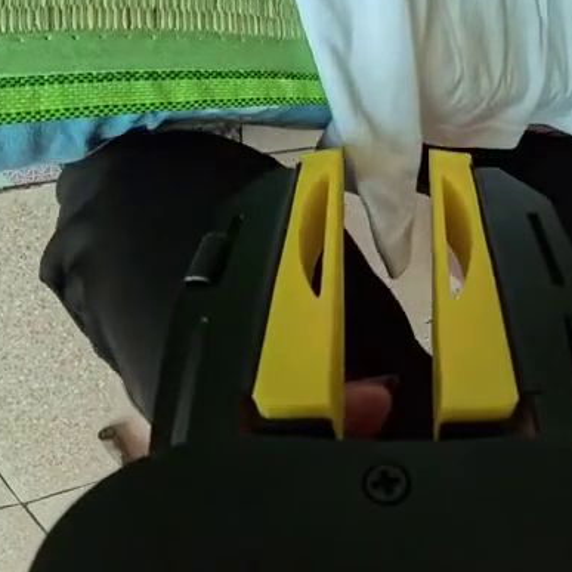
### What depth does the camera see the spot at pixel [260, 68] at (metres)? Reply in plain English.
Looks like 0.161 m.

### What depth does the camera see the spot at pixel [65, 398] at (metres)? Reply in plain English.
Looks like 0.801 m.

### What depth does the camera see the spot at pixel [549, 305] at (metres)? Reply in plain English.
Looks like 0.071 m.

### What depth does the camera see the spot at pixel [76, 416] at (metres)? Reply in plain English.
Looks like 0.826 m.

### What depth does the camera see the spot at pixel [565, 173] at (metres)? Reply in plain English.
Looks like 0.417 m.

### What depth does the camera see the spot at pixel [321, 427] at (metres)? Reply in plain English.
Looks like 0.071 m.

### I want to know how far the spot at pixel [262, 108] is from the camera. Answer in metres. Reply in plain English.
I'd say 0.172 m.

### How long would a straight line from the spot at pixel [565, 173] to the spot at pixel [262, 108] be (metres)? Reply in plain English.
About 0.431 m.

